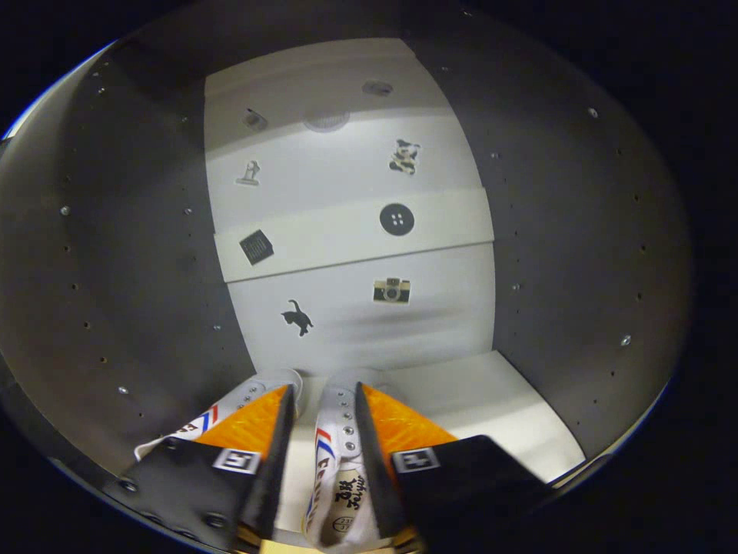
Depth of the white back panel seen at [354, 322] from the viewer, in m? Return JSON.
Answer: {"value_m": 0.278}
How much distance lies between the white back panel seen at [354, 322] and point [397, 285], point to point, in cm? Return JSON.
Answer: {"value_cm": 6.7}
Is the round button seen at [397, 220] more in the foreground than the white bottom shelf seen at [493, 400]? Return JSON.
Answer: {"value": false}
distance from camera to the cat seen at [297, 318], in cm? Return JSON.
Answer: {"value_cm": 27.5}
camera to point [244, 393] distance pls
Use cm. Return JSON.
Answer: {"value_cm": 20.2}
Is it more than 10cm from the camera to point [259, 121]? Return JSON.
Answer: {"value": true}
